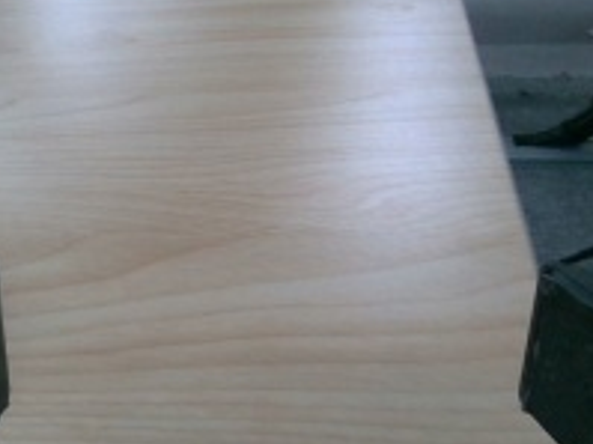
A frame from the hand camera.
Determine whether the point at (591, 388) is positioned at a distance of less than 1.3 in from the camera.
No

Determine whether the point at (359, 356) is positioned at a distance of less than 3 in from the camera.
No

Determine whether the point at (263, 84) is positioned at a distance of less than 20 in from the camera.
Yes

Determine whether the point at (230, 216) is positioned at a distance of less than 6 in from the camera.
No

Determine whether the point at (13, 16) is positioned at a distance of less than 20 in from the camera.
Yes

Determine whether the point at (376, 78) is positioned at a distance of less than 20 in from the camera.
Yes

